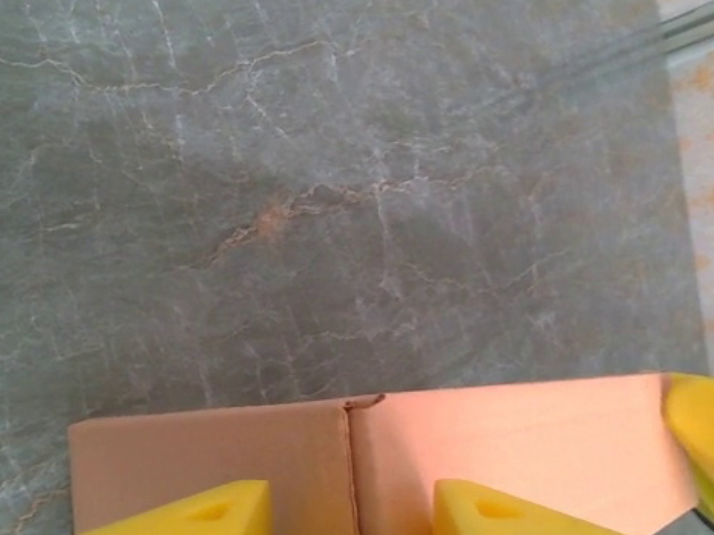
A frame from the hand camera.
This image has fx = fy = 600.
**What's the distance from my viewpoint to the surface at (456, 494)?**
about 83 mm

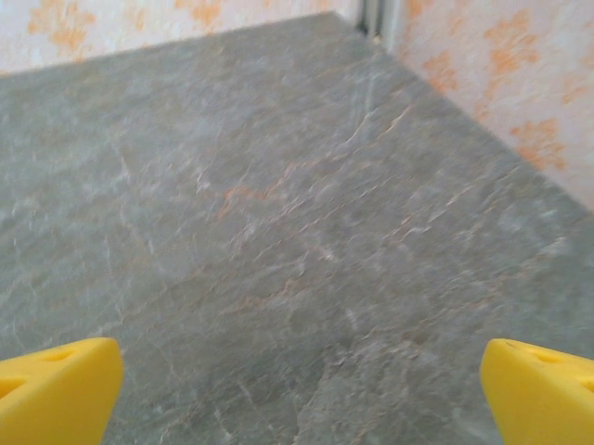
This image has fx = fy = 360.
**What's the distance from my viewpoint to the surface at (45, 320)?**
about 190 mm

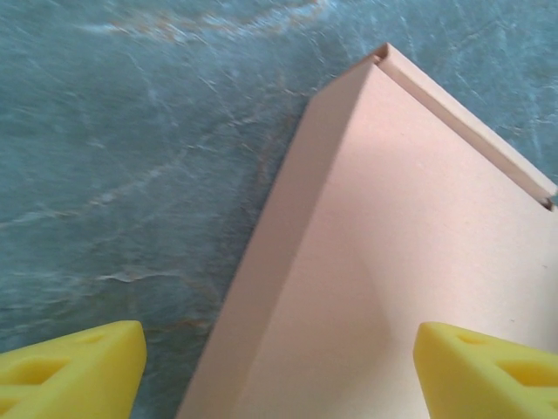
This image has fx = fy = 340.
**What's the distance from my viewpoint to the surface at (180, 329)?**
about 114 mm

